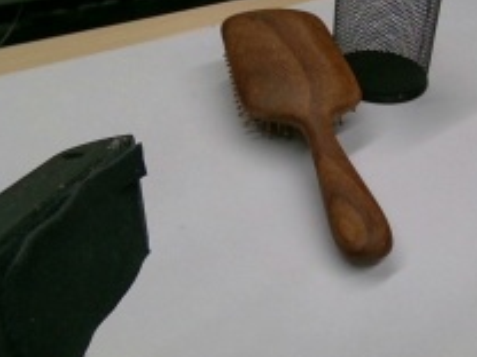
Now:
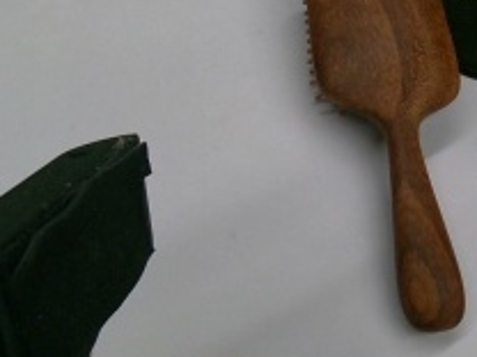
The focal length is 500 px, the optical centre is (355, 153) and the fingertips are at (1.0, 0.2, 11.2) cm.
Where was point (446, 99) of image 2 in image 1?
[350, 101]
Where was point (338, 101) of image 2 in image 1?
[260, 114]
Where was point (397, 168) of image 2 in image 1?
[317, 148]
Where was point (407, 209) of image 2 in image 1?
[328, 172]
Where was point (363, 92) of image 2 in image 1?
[279, 102]
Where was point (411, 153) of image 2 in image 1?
[326, 136]
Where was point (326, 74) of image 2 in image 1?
[248, 96]
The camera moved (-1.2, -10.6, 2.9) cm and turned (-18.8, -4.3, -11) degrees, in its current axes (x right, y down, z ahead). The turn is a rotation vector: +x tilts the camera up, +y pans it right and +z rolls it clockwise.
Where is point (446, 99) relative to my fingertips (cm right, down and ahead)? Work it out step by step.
Same point in image 1: (350, 101)
Lens distortion: small
With the camera's turn undone = (350, 101) rotated by (18.8, 4.3, 11) degrees = (417, -73)
Disparity in y = -73 - 99 = -172 px
Pixels from centre = -73 - 153 = -226 px
Depth = (focal length * move down - pixels from centre * move ahead) / disparity = (500 * (-10.6) - (-226) * 2.9) / (-172) = (-5300 - (-655.4)) / (-172) = -4644.6 / (-172) = 27.0 cm
Right of the camera = (x - centre x) * depth / focal length = (446 - 355) * 27.0 / 500 = 4.9 cm
Down from the camera = (y - centre y) * depth / focal length = (99 - 153) * 27.0 / 500 = -2.9 cm
Offset = (right, down, depth) - fingertips = (4.9, -2.9, 27.0) - (1.0, 0.2, 11.2) = (3.9, -3.1, 15.8) cm
Is that point where the fingertips would close? no
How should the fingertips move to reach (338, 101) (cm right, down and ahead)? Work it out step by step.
Same point in image 1: (260, 114)
Lens distortion: small
With the camera's turn undone = (260, 114) rotated by (18.8, 4.3, 11) degrees = (318, -75)
Disparity in y = -75 - 101 = -176 px
Pixels from centre = -75 - 153 = -228 px
Depth = (focal length * move down - pixels from centre * move ahead) / disparity = (500 * (-10.6) - (-228) * 2.9) / (-176) = (-5300 - (-661.2)) / (-176) = -4638.8 / (-176) = 26.4 cm
Right of the camera = (x - centre x) * depth / focal length = (338 - 355) * 26.4 / 500 = -0.9 cm
Down from the camera = (y - centre y) * depth / focal length = (101 - 153) * 26.4 / 500 = -2.7 cm
Offset = (right, down, depth) - fingertips = (-0.9, -2.7, 26.4) - (1.0, 0.2, 11.2) = (-1.9, -2.9, 15.2) cm
Is that point where the fingertips would close? no
